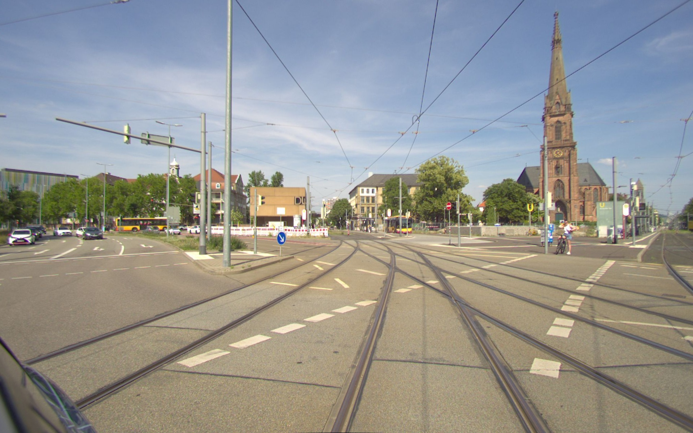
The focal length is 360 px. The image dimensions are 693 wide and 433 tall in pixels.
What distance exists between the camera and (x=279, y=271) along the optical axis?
43.1 feet

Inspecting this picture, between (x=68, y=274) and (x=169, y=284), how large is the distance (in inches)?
235

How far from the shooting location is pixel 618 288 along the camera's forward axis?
9308 millimetres

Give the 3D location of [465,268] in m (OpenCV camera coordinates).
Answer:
(4.87, 2.02, 14.07)

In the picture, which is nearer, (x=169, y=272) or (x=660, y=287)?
(x=660, y=287)

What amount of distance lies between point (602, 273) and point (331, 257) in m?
11.8

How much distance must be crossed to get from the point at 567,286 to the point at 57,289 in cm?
1393

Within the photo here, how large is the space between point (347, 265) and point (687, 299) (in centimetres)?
1052

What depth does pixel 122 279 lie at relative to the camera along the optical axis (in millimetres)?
11851

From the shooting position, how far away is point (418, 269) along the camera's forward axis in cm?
1361

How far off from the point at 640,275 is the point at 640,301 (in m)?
5.39

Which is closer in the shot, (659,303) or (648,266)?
(659,303)

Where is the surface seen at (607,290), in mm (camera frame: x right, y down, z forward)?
(6616, 1822, 8937)

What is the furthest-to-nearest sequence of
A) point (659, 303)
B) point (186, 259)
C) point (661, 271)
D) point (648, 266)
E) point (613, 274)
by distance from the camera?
point (186, 259) > point (648, 266) > point (661, 271) > point (613, 274) > point (659, 303)

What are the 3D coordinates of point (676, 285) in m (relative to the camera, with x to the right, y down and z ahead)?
(9.13, 1.87, 9.81)

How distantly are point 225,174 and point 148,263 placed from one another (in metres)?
8.07

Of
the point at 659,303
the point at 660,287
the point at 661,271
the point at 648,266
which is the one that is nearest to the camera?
the point at 659,303

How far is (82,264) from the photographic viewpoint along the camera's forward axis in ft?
55.6

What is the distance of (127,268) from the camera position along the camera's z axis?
15097 millimetres

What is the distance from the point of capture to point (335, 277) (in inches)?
450

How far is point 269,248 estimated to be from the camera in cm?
2968

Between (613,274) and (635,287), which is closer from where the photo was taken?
(635,287)

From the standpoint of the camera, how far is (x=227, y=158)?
12.2 metres
